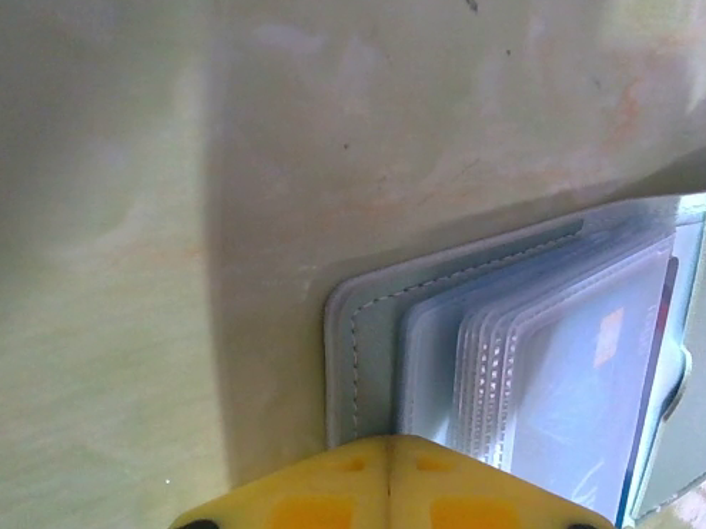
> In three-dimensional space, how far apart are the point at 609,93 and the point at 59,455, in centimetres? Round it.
11 centimetres.
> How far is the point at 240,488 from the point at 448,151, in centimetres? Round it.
6 centimetres.
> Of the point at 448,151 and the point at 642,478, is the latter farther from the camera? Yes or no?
Yes.
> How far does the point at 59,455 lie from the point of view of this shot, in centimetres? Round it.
6 centimetres.
